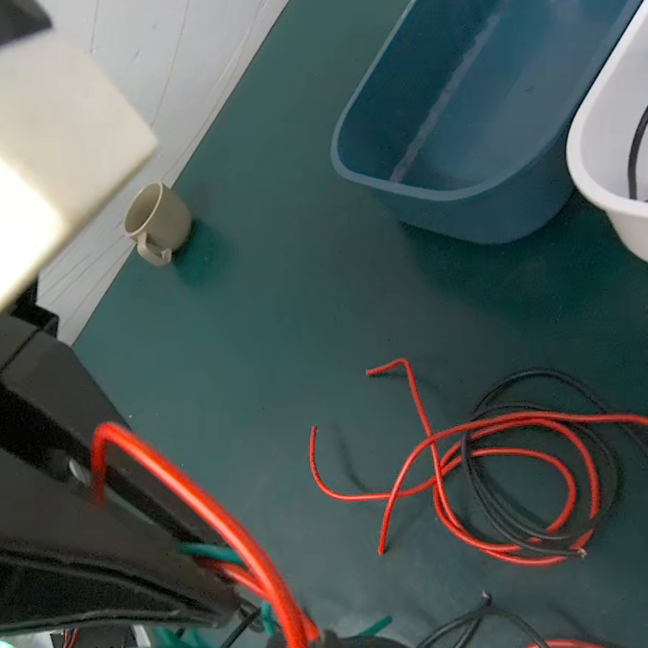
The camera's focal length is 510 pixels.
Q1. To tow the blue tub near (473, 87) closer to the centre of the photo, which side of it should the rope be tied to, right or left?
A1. Left.

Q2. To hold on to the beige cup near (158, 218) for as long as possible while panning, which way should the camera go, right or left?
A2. Left.

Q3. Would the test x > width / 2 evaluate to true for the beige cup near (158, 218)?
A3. No.

